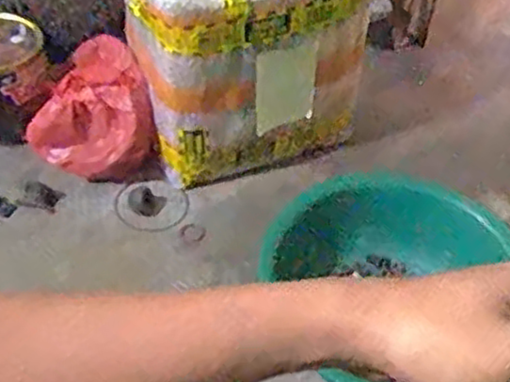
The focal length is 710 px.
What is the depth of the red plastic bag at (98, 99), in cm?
113.6
